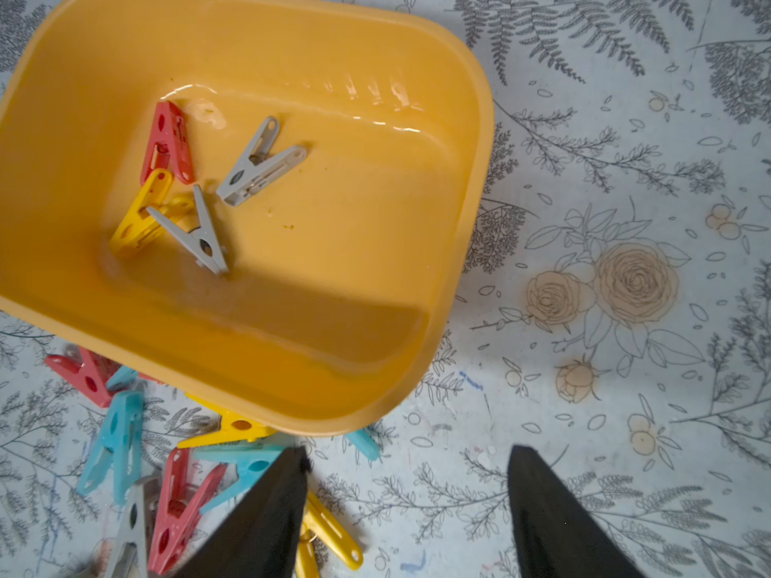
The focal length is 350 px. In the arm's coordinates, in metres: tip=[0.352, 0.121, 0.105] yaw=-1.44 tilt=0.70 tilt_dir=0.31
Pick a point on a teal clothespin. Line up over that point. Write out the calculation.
Teal clothespin: at (117, 441)
Spot straight below the gripper: (435, 412)
Offset right in the picture ≈ -0.179 m
Offset up in the picture ≈ -0.018 m
Picture right, in the arm's axes = (cos(yaw), sin(yaw)) = (cos(-1.44), sin(-1.44)) = (0.130, -0.991)
Picture up, in the arm's axes = (-sin(yaw), cos(yaw)) = (0.991, 0.130)
Move = offset right × picture right + offset up × picture up = -0.179 × (0.130, -0.991) + (-0.018) × (0.991, 0.130) = (-0.041, 0.175) m
Target = tip + move = (0.352, 0.121) + (-0.041, 0.175) = (0.311, 0.296) m
Length of the move = √((-0.041)² + 0.175²) = 0.180 m
Already lined up (within 0.02 m)? 0.180 ≥ 0.02, so no
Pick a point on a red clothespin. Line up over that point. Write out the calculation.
Red clothespin: at (168, 135)
Spot straight below the gripper: (435, 412)
Offset right in the picture ≈ -0.165 m
Offset up in the picture ≈ 0.153 m
Picture right, in the arm's axes = (cos(yaw), sin(yaw)) = (cos(-1.44), sin(-1.44)) = (0.130, -0.991)
Picture up, in the arm's axes = (-sin(yaw), cos(yaw)) = (0.991, 0.130)
Move = offset right × picture right + offset up × picture up = -0.165 × (0.130, -0.991) + 0.153 × (0.991, 0.130) = (0.130, 0.183) m
Target = tip + move = (0.352, 0.121) + (0.130, 0.183) = (0.482, 0.304) m
Length of the move = √(0.130² + 0.183²) = 0.224 m
Already lined up (within 0.02 m)? 0.224 ≥ 0.02, so no
